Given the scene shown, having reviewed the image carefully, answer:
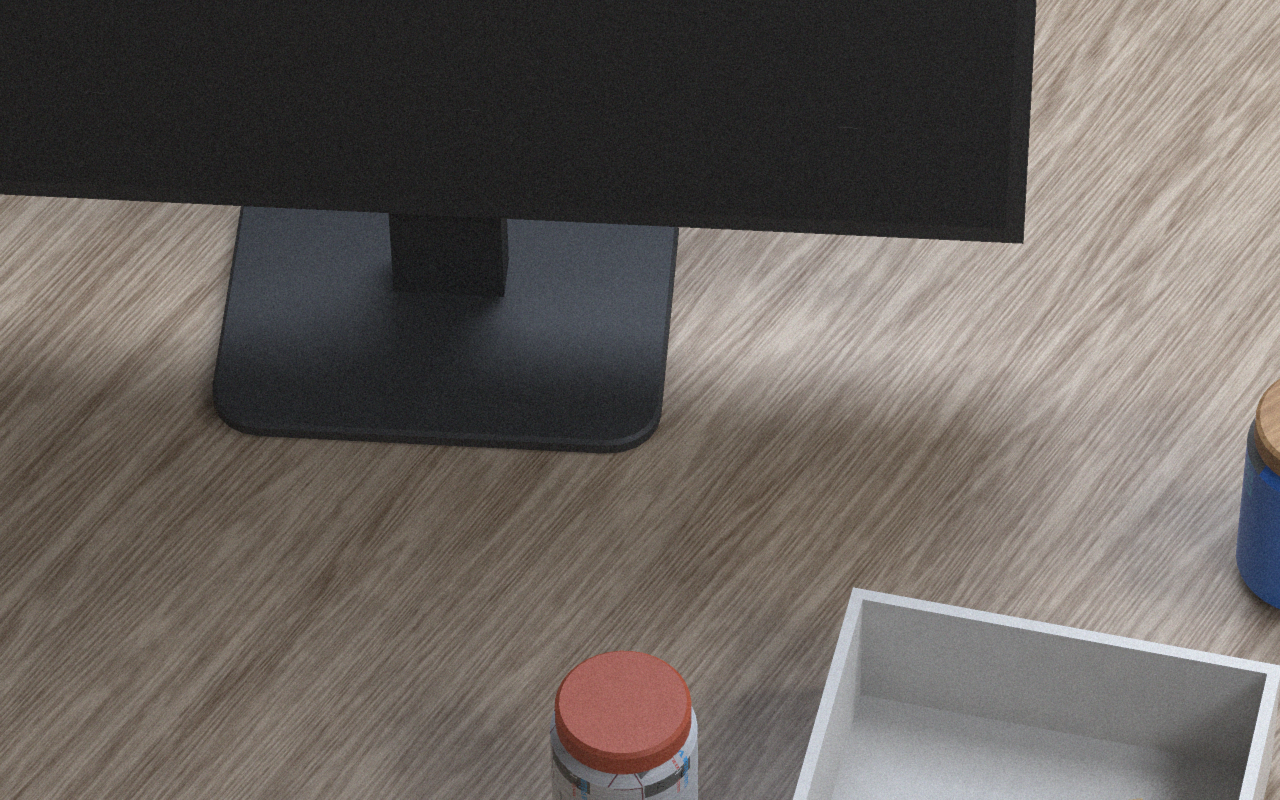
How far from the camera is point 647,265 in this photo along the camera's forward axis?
9.881ft

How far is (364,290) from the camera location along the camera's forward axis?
3.003 m

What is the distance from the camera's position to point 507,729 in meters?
2.839

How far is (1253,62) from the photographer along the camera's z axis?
10.202 feet

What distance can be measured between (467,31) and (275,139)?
125mm

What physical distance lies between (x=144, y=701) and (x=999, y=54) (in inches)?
19.78

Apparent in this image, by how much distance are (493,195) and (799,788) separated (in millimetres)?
370

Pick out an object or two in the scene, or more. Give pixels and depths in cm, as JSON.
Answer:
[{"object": "jar", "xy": [624, 731], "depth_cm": 267.5}]

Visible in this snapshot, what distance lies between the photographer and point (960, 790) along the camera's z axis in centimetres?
280.9

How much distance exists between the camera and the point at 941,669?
281.7 cm

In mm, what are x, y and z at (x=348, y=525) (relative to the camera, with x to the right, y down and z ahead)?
(-140, 60, 2920)

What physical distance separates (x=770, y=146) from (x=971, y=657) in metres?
0.269

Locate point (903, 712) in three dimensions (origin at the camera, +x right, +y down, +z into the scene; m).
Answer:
(0.123, 0.146, 2.839)

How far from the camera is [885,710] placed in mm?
2840

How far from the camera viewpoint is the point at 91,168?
9.630 ft
